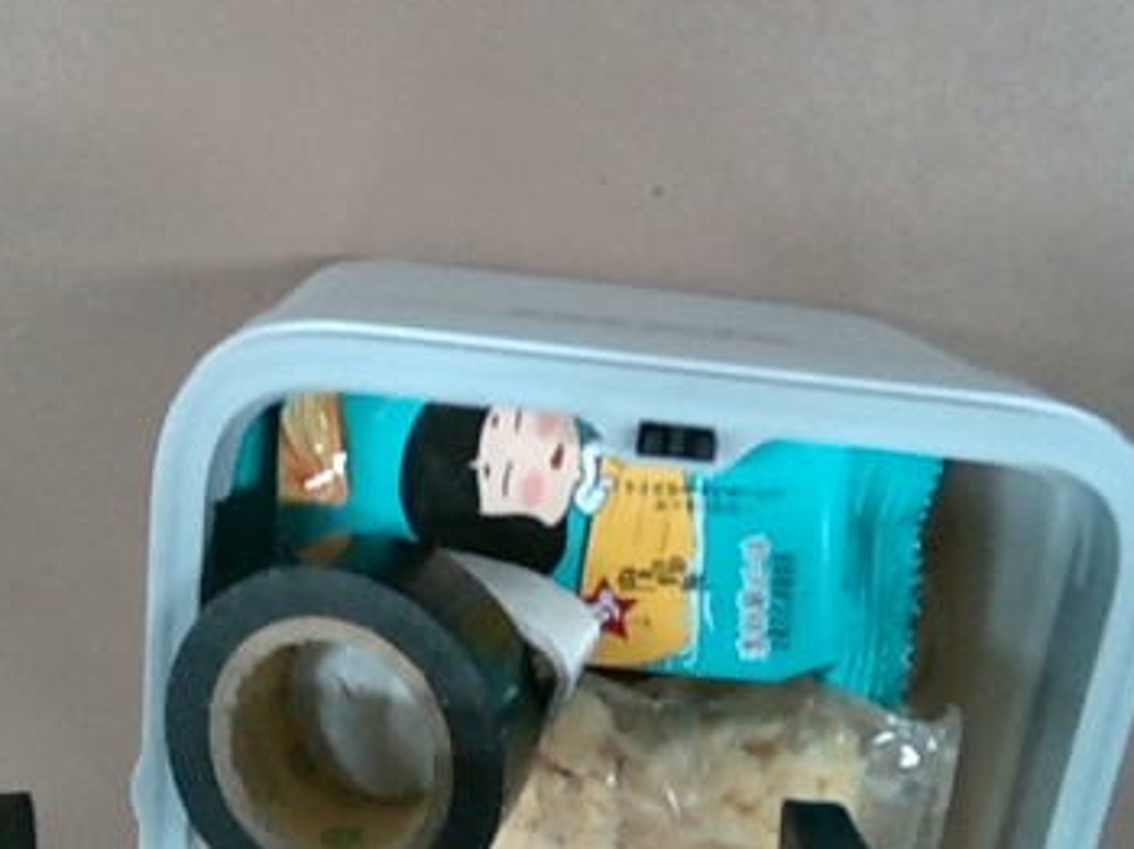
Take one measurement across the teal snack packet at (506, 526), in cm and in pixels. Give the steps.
Actual size ≈ 10.4 cm
Edges: (264, 493), (919, 583)
Apparent size = sqrt((919 - 264)^2 + (583 - 493)^2) = 661 px
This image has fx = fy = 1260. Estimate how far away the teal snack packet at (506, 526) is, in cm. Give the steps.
Distance = focal length * actual size / apparent size = 1260 * 10.4 / 661 = 19.8 cm
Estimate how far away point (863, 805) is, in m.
0.193
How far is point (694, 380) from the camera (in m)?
0.174
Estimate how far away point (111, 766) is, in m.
0.324
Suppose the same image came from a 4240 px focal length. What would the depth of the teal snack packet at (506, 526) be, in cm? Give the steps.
Distance = focal length * actual size / apparent size = 4240 * 10.4 / 661 = 66.7 cm
